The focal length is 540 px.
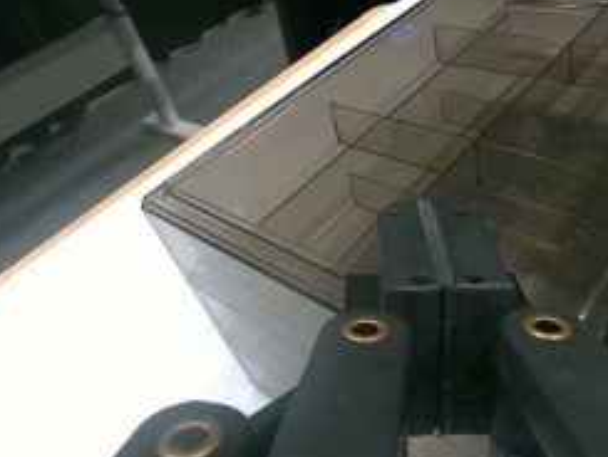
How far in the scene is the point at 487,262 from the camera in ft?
0.282

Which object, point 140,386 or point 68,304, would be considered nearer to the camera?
point 140,386

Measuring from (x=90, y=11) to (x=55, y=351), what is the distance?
190.7 cm

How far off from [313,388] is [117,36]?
6.022 ft

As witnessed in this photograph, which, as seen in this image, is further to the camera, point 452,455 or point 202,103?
point 202,103

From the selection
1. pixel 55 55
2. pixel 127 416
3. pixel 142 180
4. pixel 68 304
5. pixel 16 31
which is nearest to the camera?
pixel 127 416

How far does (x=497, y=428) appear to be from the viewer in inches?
3.12

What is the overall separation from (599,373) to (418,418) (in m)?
0.033

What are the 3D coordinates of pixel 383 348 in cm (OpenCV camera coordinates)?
(1.1, 1.6, 7.0)

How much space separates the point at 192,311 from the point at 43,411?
0.076m

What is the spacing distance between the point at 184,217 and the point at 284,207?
1.88 inches

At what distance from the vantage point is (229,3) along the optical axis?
105.51 inches

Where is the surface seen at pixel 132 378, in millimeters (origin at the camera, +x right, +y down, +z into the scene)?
(-76, 68, 254)

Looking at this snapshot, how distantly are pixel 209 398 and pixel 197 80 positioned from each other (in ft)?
7.252

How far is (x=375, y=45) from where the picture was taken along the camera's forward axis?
0.215m

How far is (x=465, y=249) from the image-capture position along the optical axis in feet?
0.299

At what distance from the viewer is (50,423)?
0.248 meters

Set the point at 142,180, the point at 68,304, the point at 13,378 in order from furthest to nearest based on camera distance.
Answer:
the point at 142,180 > the point at 68,304 > the point at 13,378

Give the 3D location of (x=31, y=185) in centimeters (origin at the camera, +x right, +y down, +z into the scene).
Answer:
(-88.5, -13.9, 193.8)

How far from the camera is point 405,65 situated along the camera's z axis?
0.229m

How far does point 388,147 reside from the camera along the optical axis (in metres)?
0.207

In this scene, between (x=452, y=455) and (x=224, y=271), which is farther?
(x=224, y=271)

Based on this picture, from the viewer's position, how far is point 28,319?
12.04 inches
